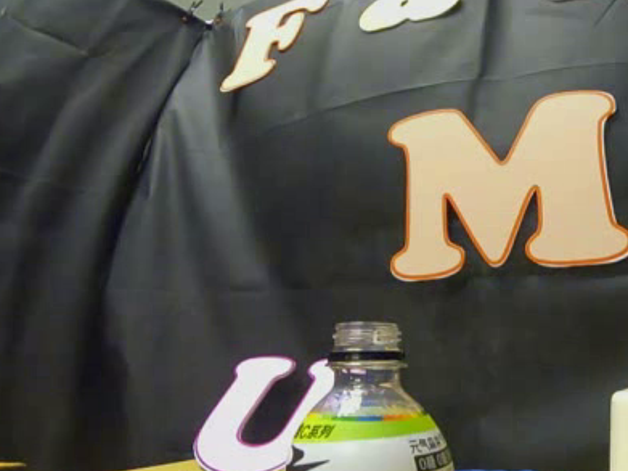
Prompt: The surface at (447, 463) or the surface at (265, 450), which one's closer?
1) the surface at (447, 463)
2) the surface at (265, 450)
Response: 1

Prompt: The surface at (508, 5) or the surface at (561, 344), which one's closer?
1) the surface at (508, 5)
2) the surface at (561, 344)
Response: 2

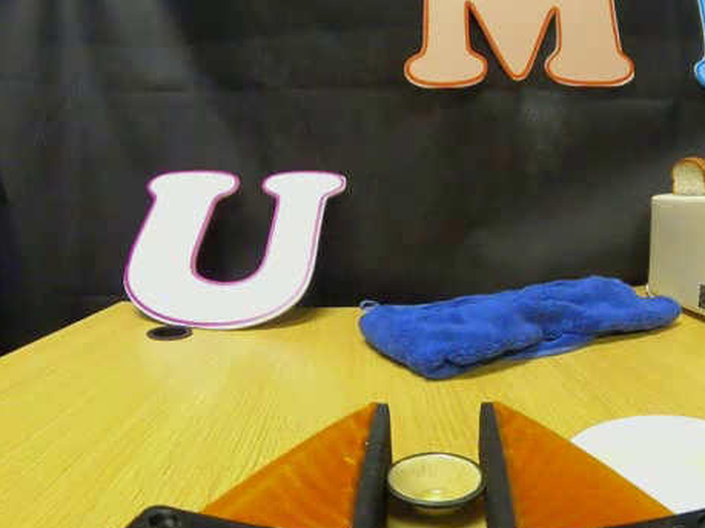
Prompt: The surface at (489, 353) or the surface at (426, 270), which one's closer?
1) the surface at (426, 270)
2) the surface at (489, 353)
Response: 2

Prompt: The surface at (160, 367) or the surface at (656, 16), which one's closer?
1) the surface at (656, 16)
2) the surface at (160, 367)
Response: 2

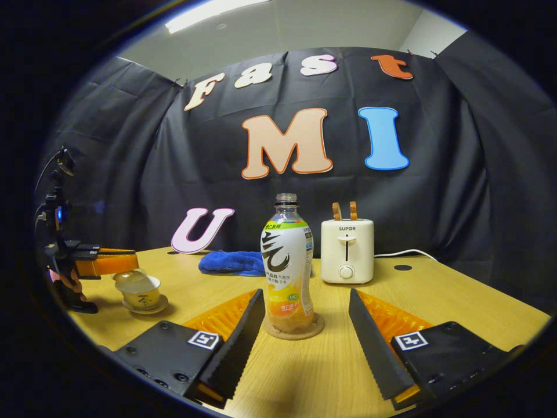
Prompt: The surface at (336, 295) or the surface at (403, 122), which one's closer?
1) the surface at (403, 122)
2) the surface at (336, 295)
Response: 2

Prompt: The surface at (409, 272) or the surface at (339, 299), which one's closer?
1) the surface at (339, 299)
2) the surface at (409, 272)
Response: 1

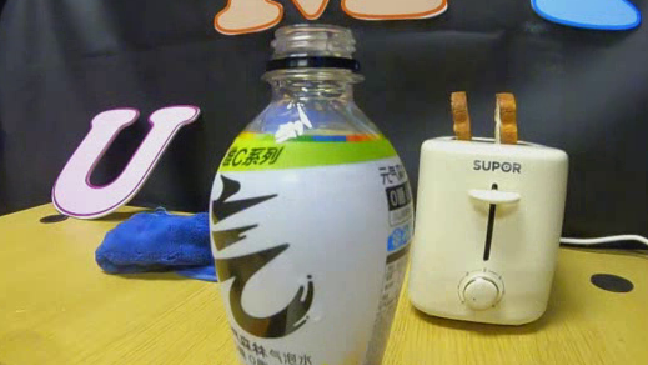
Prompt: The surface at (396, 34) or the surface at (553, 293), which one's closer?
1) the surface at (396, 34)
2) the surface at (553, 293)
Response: 2

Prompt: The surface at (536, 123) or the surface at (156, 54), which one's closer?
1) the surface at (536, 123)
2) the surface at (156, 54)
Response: 1

